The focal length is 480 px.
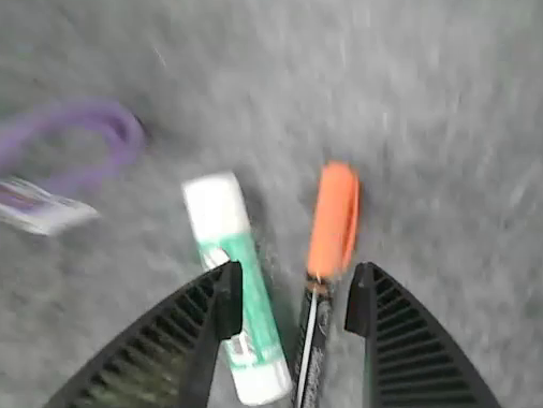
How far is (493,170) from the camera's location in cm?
18.2

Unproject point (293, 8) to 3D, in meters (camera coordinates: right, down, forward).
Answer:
(0.009, -0.078, 0.192)

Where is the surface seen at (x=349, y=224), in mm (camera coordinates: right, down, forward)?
(29, 8, 181)

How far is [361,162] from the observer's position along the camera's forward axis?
7.32 inches

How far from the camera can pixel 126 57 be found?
0.196m

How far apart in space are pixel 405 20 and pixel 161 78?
0.099m

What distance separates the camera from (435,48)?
0.186 metres

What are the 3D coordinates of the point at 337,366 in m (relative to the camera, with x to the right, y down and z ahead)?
(0.025, 0.062, 0.184)

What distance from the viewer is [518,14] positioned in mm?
184

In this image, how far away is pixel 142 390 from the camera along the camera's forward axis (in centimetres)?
8.8

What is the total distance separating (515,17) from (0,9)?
0.676 ft

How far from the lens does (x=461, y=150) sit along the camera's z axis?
183mm

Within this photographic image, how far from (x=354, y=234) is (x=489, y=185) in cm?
5.5

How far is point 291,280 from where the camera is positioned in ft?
0.612

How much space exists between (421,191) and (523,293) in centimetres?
5.3

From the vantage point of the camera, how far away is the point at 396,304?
0.113 meters

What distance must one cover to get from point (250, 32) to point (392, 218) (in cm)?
9.2

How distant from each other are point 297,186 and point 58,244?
0.097m
